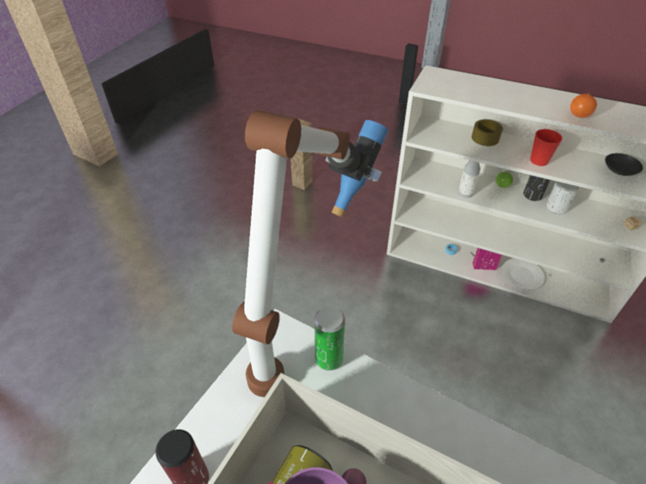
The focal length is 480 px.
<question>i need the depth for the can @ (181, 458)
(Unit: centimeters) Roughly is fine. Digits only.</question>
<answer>66</answer>
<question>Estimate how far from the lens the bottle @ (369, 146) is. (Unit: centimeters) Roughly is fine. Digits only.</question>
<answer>112</answer>
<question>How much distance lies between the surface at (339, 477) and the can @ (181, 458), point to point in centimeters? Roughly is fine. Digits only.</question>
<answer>22</answer>
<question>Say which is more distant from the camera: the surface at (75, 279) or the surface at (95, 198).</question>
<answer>surface at (95, 198)</answer>
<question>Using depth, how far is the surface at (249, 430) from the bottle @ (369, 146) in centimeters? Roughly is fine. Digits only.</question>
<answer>68</answer>
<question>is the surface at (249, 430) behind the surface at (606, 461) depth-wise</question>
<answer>no</answer>
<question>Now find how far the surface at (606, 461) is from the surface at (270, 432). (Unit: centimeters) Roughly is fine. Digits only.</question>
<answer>123</answer>
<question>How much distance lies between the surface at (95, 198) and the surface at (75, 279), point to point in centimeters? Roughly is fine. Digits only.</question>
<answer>52</answer>
